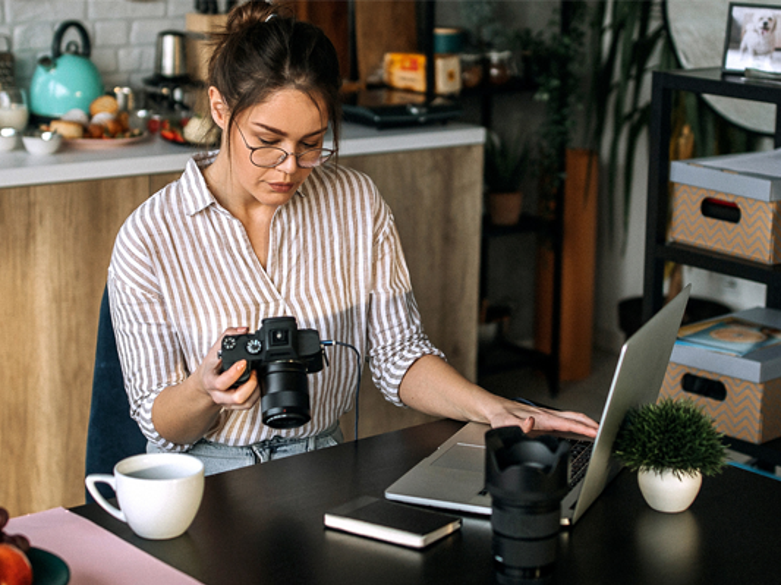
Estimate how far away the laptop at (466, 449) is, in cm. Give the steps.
Edges: (384, 494), (687, 303)
Actual size ≈ 41.9 cm
Size in the image = √((687 - 384)² + (494 - 303)²) = 358 px
Focal length ≈ 1350 px
Distance from the camera = focal length × actual size / size in the image = 1350 × 41.9 / 358 = 158.0 cm
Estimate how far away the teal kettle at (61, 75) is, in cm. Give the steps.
Edges: (65, 20), (65, 114)
Actual size ≈ 23.9 cm
Size in the image = 114 - 20 = 94 px
Distance from the camera = focal length × actual size / size in the image = 1350 × 23.9 / 94 = 343.2 cm
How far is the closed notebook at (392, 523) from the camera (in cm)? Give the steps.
Edges: (332, 509), (449, 536)
Actual size ≈ 13.4 cm
Size in the image = √((449 - 332)² + (536 - 509)²) = 120 px
Distance from the camera = focal length × actual size / size in the image = 1350 × 13.4 / 120 = 150.8 cm
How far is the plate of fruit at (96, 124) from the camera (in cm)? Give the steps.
Edges: (40, 126), (151, 136)
Actual size ≈ 27.1 cm
Size in the image = √((151 - 40)² + (136 - 126)²) = 111 px
Distance from the camera = focal length × actual size / size in the image = 1350 × 27.1 / 111 = 329.6 cm
